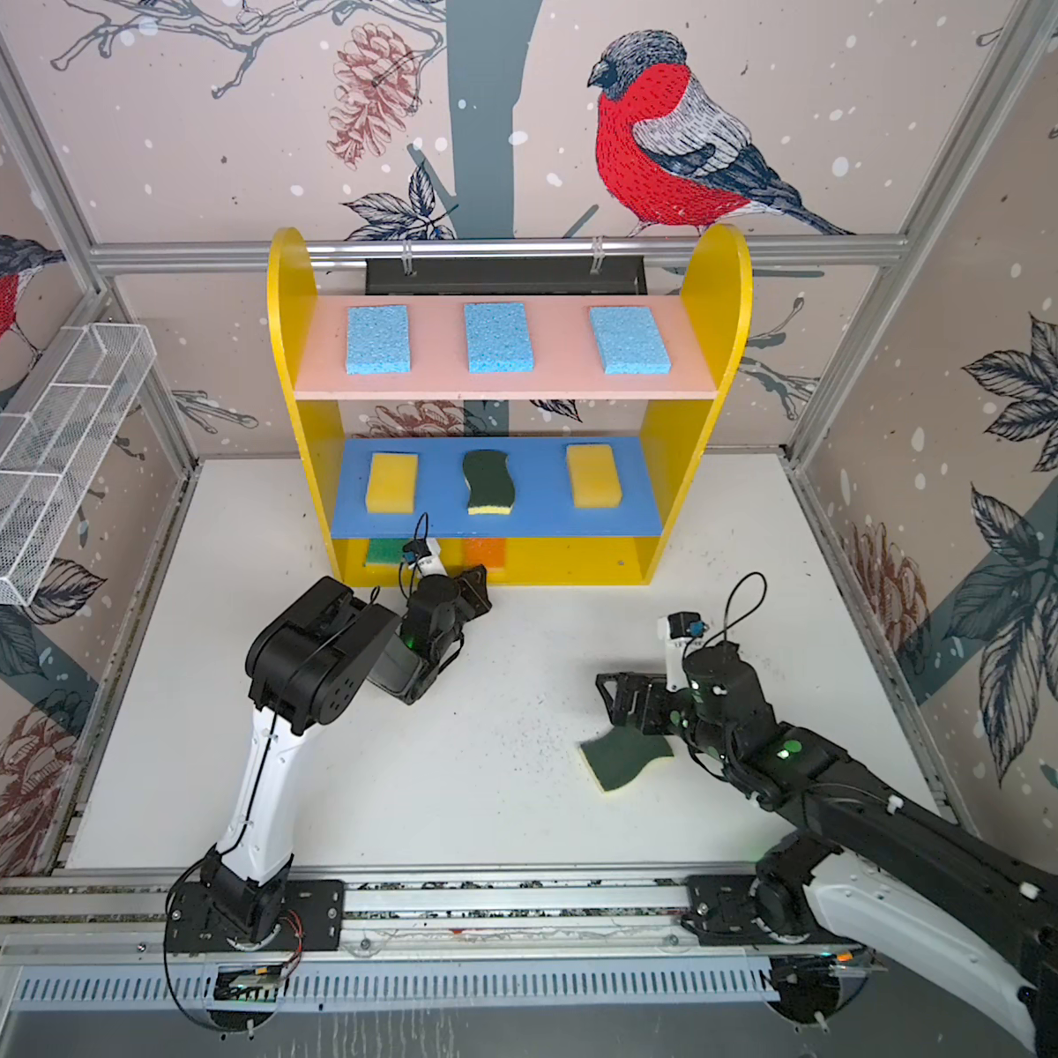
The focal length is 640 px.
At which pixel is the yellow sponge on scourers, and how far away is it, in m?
(595, 479), 0.977 m
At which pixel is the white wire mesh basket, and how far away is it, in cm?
(83, 391), 89.0 cm
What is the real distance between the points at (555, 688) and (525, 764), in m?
0.120
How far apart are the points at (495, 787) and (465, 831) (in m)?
0.067
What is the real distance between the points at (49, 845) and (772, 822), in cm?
94.4
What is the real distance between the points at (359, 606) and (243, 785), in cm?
20.2
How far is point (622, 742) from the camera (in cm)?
86.4
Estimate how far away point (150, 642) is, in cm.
99.6
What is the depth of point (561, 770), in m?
0.858
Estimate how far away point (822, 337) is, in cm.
108.1
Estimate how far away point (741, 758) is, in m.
0.634
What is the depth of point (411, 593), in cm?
81.9
